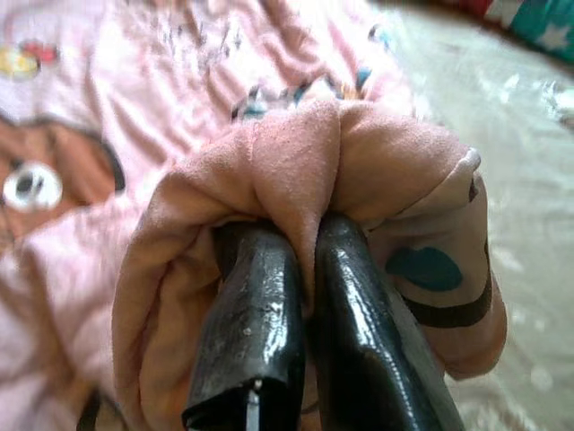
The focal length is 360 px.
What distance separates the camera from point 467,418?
0.316 metres

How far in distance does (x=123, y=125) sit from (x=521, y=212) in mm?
557

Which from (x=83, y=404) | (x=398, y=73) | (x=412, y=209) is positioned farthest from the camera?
(x=398, y=73)

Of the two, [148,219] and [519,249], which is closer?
[148,219]

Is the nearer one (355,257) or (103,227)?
(355,257)

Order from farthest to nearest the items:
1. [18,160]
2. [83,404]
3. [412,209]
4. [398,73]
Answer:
[398,73]
[18,160]
[83,404]
[412,209]

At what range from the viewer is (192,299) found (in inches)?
4.13

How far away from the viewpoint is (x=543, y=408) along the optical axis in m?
0.335

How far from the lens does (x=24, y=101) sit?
42.9cm

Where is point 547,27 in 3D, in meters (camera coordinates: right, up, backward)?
(0.647, 0.447, -0.864)

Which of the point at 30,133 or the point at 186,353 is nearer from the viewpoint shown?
the point at 186,353

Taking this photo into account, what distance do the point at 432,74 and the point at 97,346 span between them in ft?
2.512

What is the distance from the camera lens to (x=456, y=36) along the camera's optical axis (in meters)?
0.882

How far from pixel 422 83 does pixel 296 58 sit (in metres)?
0.276

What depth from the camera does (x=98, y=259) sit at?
263 mm

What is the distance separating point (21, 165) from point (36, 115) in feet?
0.268

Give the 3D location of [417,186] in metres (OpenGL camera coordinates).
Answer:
(0.033, 0.006, -0.087)

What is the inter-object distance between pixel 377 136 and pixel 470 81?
0.822 meters

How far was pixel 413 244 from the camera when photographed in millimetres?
107

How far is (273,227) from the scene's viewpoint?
8.2cm

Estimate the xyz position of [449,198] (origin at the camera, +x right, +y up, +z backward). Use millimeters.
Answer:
(41, 3, -88)

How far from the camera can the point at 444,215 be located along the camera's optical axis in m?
0.095

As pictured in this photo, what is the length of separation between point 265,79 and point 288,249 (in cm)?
51.5
